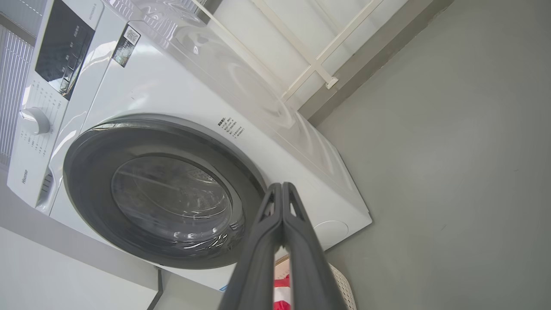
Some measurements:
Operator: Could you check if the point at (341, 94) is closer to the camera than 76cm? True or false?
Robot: False.
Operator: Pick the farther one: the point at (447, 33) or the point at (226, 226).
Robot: The point at (447, 33).
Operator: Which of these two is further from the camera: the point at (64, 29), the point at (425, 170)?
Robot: The point at (425, 170).
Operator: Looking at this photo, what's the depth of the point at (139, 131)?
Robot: ~36cm.
